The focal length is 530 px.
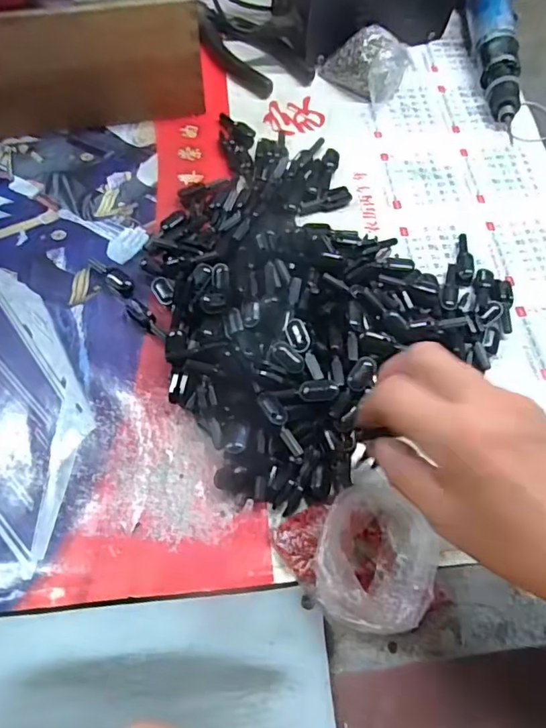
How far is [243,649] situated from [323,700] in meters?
0.048

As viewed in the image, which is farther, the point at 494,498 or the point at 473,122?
the point at 473,122

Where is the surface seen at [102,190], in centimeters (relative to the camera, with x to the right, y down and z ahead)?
(-14.0, -14.2, 43.2)

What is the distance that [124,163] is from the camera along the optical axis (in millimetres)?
445

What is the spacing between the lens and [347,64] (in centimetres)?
47.9

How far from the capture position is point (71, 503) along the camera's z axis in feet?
1.044

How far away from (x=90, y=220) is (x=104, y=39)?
0.136m

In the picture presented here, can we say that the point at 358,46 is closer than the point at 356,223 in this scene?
No

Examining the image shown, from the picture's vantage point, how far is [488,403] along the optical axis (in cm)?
22.1

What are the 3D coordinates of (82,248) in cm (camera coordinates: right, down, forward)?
(-14.6, -8.9, 40.6)

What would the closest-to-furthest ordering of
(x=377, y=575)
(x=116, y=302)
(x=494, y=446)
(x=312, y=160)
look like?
1. (x=494, y=446)
2. (x=377, y=575)
3. (x=116, y=302)
4. (x=312, y=160)

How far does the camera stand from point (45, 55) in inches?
15.91

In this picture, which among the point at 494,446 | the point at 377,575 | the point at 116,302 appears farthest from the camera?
the point at 116,302

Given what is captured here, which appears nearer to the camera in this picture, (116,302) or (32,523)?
(32,523)

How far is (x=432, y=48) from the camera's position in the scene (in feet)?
1.724

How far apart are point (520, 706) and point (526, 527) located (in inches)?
6.62

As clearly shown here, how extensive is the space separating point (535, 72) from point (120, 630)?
0.595 meters

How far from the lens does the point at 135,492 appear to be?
1.051ft

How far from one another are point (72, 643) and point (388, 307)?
27.1cm

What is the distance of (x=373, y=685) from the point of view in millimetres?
278

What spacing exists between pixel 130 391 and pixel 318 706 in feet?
0.700

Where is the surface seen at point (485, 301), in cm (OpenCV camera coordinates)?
(15.3, -4.5, 37.9)

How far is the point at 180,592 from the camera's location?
0.295m
